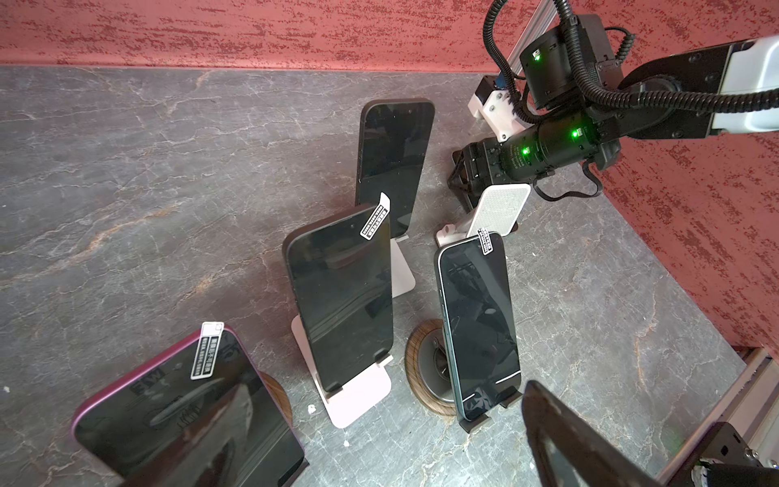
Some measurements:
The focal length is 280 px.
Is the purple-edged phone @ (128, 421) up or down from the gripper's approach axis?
down

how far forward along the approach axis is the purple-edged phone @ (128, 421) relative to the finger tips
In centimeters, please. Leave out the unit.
2.1

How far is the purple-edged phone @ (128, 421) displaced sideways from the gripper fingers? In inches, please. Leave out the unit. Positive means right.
-4.8

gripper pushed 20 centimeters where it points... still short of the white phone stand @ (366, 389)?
nope

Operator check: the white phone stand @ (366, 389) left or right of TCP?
left

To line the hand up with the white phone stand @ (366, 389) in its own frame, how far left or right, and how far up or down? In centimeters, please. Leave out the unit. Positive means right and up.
-1.8, -15.7

